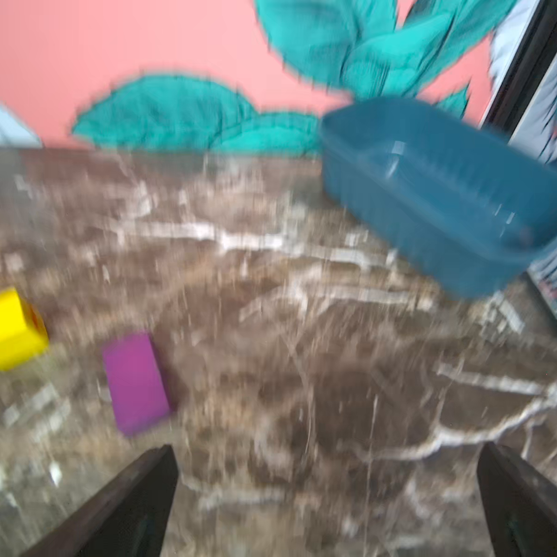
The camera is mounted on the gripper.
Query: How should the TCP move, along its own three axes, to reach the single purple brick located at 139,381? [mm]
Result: 119 mm to the left; 53 mm down; 90 mm forward
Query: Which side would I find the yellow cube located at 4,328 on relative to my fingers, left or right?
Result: left
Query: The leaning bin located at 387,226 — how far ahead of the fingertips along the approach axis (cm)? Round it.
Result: 23 cm
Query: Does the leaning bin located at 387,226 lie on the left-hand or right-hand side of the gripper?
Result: right
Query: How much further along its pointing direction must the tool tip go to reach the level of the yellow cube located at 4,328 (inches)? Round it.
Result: 4 in
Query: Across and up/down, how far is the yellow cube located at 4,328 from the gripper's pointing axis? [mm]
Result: 202 mm to the left; 22 mm down
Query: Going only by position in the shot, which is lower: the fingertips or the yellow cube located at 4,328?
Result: the fingertips
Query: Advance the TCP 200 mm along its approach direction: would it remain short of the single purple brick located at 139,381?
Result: no
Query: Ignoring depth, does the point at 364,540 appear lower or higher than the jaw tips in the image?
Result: lower
